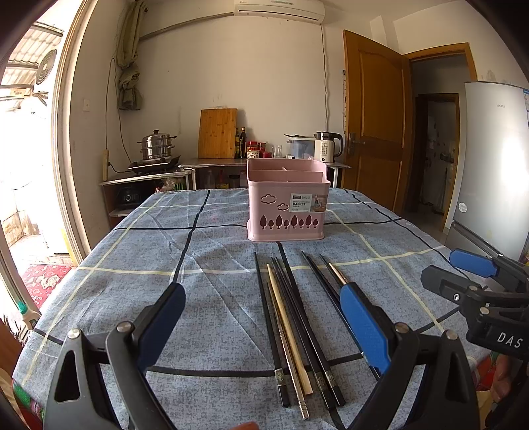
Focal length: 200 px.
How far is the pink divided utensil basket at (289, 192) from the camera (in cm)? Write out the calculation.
Real span ~ 13.9 cm
Edge pixels: (249, 200), (327, 199)
Span in the image = sqrt((327 - 249)**2 + (200 - 199)**2) = 78 px
Distance from the camera = focal length * real span / span in the image = 200 * 13.9 / 78 = 35.6 cm
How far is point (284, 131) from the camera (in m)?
1.643
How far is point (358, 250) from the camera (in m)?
0.333
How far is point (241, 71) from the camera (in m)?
1.375
